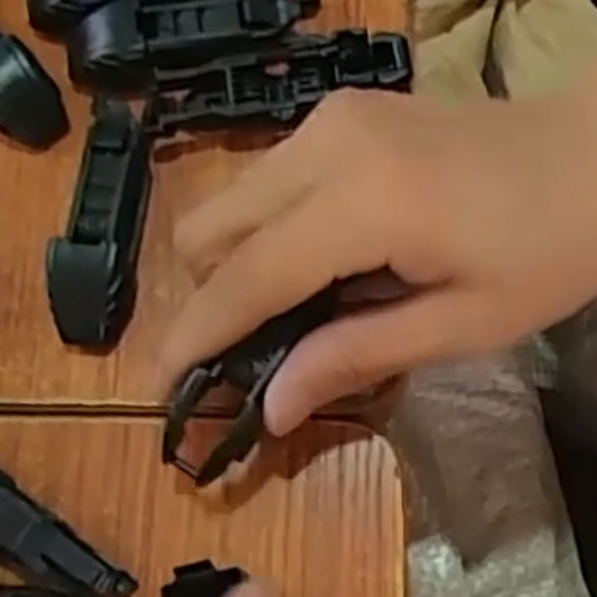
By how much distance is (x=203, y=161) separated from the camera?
0.904 feet

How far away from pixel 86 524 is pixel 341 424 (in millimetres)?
70

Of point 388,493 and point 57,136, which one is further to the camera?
point 57,136

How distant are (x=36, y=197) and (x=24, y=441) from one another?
6.9 centimetres

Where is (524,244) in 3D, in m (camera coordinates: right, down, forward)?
(0.050, -0.012, 0.211)

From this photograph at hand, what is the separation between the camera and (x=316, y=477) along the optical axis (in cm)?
24.3

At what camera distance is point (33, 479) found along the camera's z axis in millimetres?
251

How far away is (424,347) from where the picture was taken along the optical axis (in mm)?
221

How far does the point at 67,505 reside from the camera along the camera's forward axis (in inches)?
9.78

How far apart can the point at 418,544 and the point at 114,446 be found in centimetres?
11.0

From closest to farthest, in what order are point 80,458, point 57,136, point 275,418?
point 275,418
point 80,458
point 57,136

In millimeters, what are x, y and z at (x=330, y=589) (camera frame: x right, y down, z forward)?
(8, 72, 234)

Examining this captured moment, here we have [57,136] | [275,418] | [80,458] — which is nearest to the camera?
[275,418]

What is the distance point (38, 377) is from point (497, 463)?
0.547 feet

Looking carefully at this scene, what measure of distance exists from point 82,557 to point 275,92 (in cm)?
13.6

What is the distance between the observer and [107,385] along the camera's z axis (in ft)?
0.840

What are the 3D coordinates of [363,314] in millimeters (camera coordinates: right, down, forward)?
(15, 4, 223)

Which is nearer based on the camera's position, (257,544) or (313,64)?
(257,544)

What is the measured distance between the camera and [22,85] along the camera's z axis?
0.278 m

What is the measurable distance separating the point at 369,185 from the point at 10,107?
12.4cm

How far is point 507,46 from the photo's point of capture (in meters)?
0.353

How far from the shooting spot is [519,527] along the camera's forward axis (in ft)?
1.091

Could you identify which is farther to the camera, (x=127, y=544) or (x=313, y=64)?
(x=313, y=64)
